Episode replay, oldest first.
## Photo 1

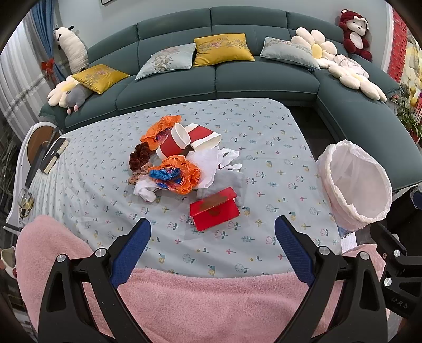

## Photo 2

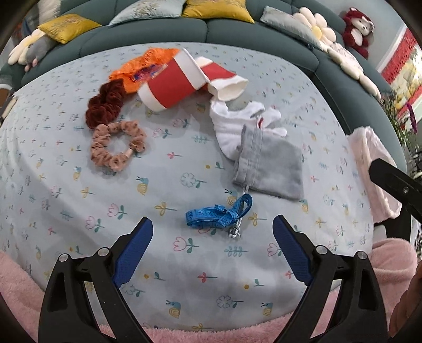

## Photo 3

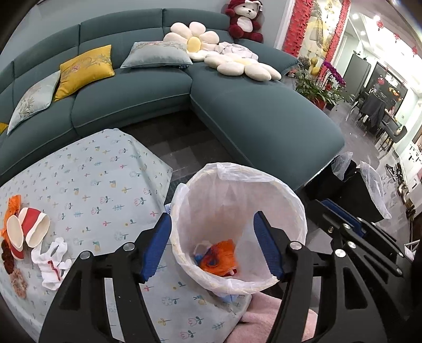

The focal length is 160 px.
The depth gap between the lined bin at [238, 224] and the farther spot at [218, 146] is 60.9 cm.
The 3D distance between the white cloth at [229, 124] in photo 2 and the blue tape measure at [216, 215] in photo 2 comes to 11.2 cm.
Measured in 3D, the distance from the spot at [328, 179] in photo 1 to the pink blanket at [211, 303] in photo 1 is 34.3 cm.
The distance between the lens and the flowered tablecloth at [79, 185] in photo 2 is 14.8 cm.
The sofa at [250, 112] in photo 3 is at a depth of 61.0 cm.
